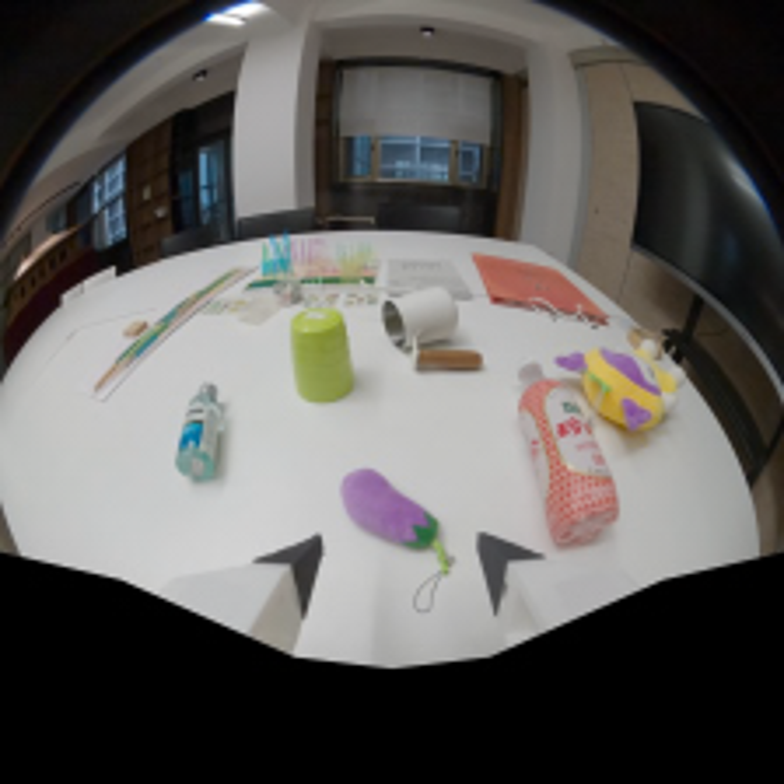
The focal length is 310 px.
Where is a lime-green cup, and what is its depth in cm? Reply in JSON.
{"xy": [320, 355], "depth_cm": 30.9}
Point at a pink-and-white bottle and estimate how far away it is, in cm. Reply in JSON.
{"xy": [568, 460], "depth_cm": 20.8}
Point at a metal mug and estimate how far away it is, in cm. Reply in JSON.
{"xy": [421, 316], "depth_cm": 38.5}
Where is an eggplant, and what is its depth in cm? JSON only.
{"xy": [390, 509], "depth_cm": 21.1}
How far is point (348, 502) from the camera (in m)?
0.225
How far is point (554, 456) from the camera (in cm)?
22.1
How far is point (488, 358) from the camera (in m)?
0.421
